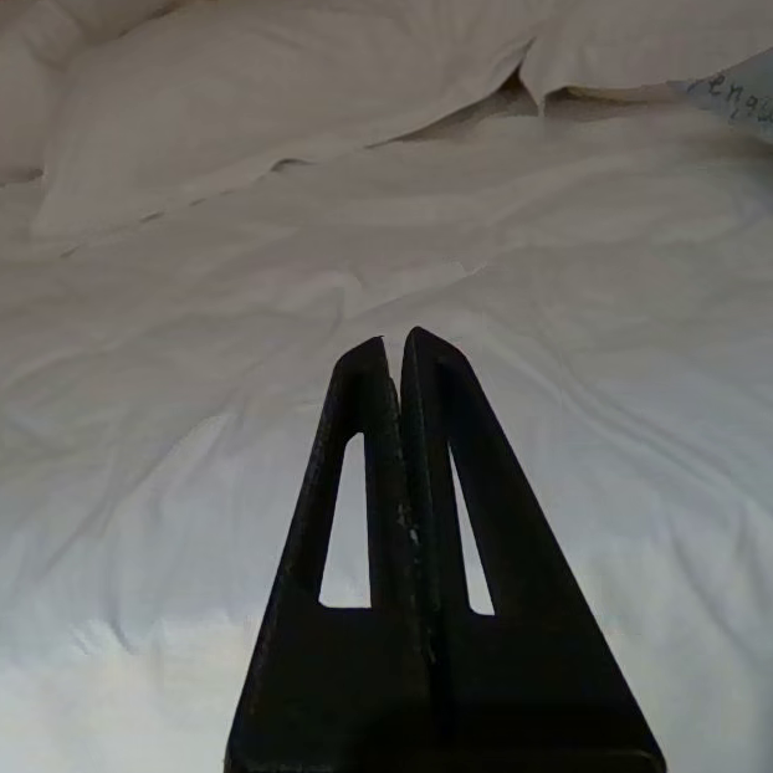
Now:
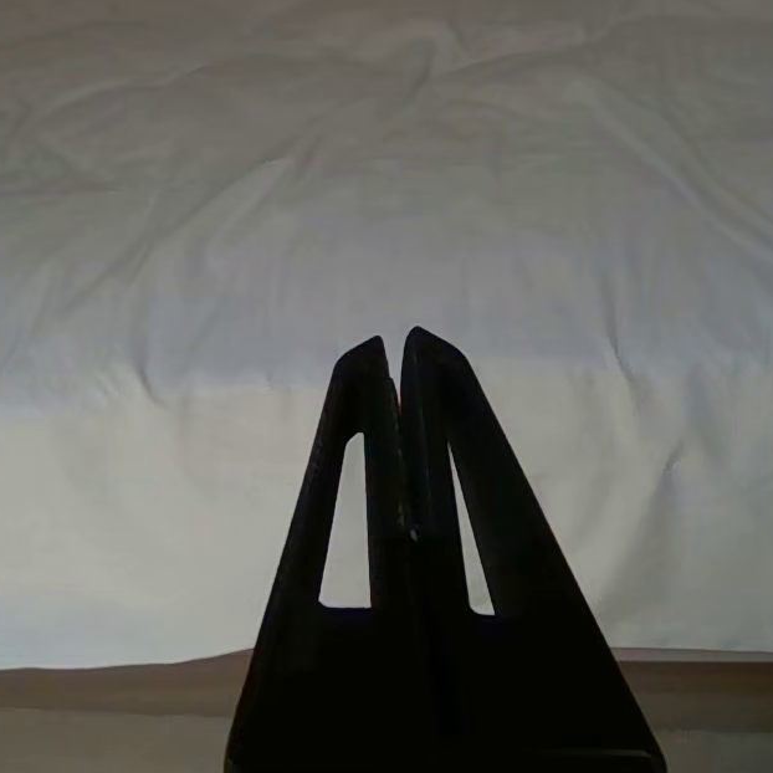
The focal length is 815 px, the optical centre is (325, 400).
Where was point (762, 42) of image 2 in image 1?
[610, 264]
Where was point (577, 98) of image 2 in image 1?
[466, 329]
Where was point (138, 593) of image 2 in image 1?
out of view
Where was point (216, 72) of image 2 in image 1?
[156, 334]
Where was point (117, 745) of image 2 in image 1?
out of view
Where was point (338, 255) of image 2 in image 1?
[280, 494]
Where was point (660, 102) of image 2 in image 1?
[535, 326]
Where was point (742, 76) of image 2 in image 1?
[598, 296]
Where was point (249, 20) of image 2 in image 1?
[180, 283]
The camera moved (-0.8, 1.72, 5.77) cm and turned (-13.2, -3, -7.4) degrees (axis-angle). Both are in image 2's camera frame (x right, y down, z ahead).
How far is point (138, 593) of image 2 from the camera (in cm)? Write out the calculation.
In image 1: out of view, so can't triangulate
Depth by eye ≈ 50.2 cm
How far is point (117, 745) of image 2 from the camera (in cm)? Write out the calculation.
In image 1: out of view, so can't triangulate
Depth by eye ≈ 82.4 cm
